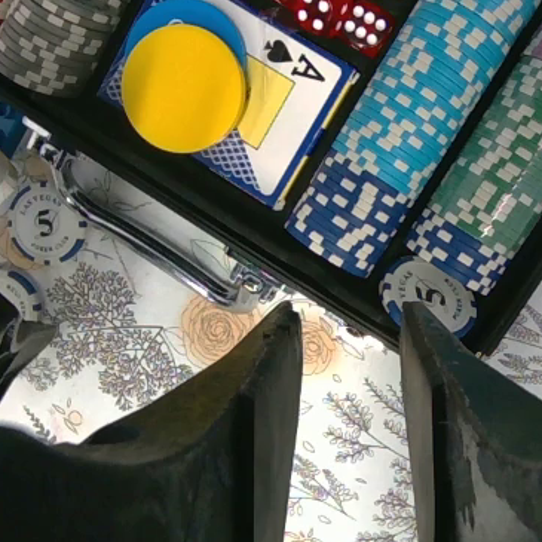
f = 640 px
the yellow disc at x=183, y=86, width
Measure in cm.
5.0 cm.
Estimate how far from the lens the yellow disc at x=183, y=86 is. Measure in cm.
25.2 cm.
